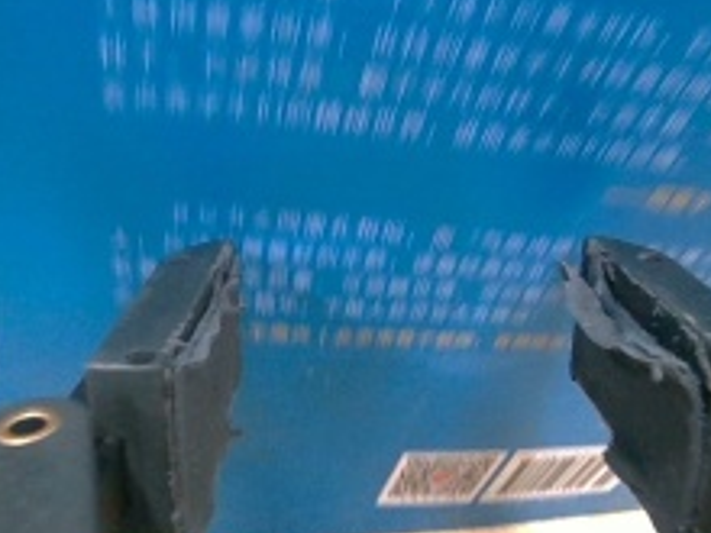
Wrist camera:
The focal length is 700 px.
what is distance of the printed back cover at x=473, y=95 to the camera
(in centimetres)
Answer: 9.5 centimetres
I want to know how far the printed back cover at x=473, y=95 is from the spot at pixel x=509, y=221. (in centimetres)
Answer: 2.5 centimetres
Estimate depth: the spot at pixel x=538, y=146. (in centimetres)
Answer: 10.3 centimetres
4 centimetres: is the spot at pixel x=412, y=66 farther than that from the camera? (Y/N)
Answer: Y
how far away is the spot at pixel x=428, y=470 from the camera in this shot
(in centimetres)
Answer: 16.8 centimetres
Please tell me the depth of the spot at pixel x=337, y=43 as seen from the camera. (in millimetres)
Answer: 87 millimetres
